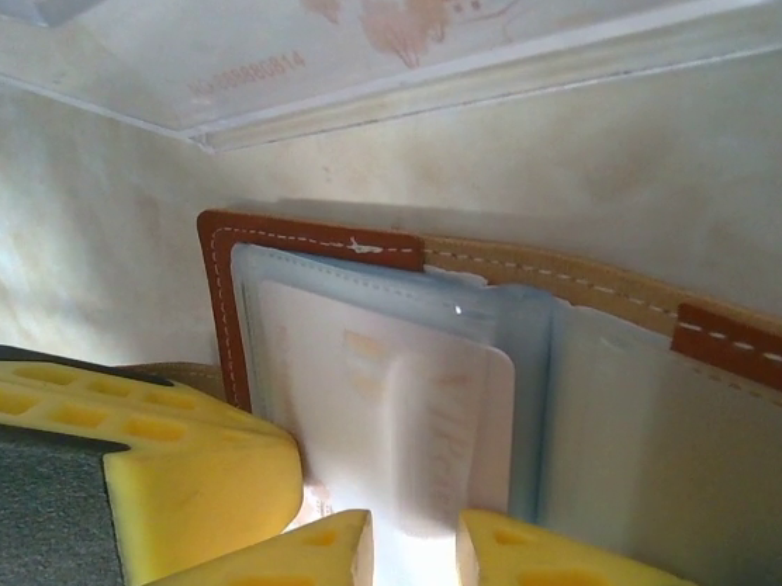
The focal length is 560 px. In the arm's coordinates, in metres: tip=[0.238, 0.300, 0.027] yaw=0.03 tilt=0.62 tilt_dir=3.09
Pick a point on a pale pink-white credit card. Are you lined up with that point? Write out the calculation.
Pale pink-white credit card: at (345, 391)
Where the gripper would land if lowered vertically: (448, 503)
Offset right in the image: about -0.025 m
Offset up in the image: about 0.015 m
Image right, in the arm's axes = (cos(yaw), sin(yaw)) = (cos(0.03), sin(0.03)) = (1.000, 0.030)
Image up, in the arm's axes = (-sin(yaw), cos(yaw)) = (-0.030, 1.000)
Move = offset right * image right + offset up * image up = -0.025 * (1.000, 0.030) + 0.015 * (-0.030, 1.000) = (-0.025, 0.014) m
Goal = tip + move = (0.238, 0.300) + (-0.025, 0.014) = (0.213, 0.314) m
Distance to move = sqrt((-0.025)^2 + 0.014^2) = 0.029 m
Lined up (within 0.02 m)? 0.029 >= 0.02, so no
